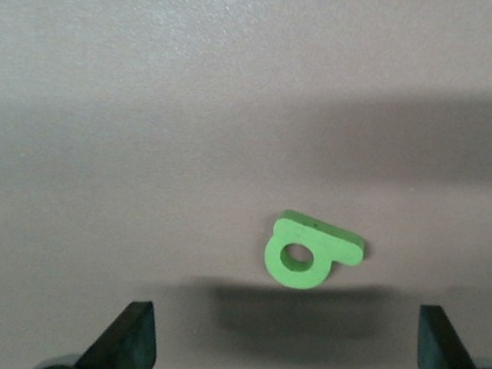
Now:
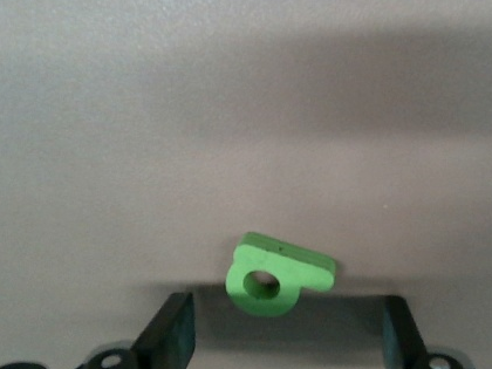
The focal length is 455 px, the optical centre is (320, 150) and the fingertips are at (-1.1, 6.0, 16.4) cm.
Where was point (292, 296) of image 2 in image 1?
[324, 268]
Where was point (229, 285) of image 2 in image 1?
[267, 256]
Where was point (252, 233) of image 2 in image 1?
[290, 211]
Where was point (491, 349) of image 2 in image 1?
out of view
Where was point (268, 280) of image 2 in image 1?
[302, 256]
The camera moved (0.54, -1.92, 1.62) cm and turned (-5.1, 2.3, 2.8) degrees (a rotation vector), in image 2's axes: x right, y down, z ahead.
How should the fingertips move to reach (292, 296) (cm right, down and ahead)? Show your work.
Match in image 1: (324, 268)
Lens distortion: small
Corrected for the turn = (324, 268) rotated by (5.1, -2.3, -2.8) degrees = (310, 226)
Disparity in y = 226 - 296 = -70 px
Pixels from centre = 226 - 150 = 76 px
Depth = (focal length × move down - pixels from centre × move ahead) / disparity = (455 × (-1.92) - 76 × 1.62) / (-70) = (-873.6 - 123.12) / (-70) = -996.72 / (-70) = 14.2 cm
Right of the camera = (x - centre x) × depth / focal length = (292 - 320) × 14.2 / 455 = -0.9 cm
Down from the camera = (y - centre y) × depth / focal length = (296 - 150) × 14.2 / 455 = 4.6 cm
From the fingertips = (right, down, depth) - fingertips = (-0.9, 4.6, 14.2) - (-1.1, 6.0, 16.4) = (0.2, -1.4, -2.2) cm
Is that point where the fingertips would close? maybe
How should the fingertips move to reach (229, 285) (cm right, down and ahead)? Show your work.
Match in image 1: (267, 256)
Lens distortion: small
Corrected for the turn = (267, 256) rotated by (5.1, -2.3, -2.8) degrees = (254, 217)
Disparity in y = 217 - 285 = -68 px
Pixels from centre = 217 - 150 = 67 px
Depth = (focal length × move down - pixels from centre × move ahead) / disparity = (455 × (-1.92) - 67 × 1.62) / (-68) = (-873.6 - 108.54) / (-68) = -982.14 / (-68) = 14.4 cm
Right of the camera = (x - centre x) × depth / focal length = (229 - 320) × 14.4 / 455 = -2.9 cm
Down from the camera = (y - centre y) × depth / focal length = (285 - 150) × 14.4 / 455 = 4.3 cm
From the fingertips = (right, down, depth) - fingertips = (-2.9, 4.3, 14.4) - (-1.1, 6.0, 16.4) = (-1.8, -1.7, -2.0) cm
Is that point where the fingertips would close? no
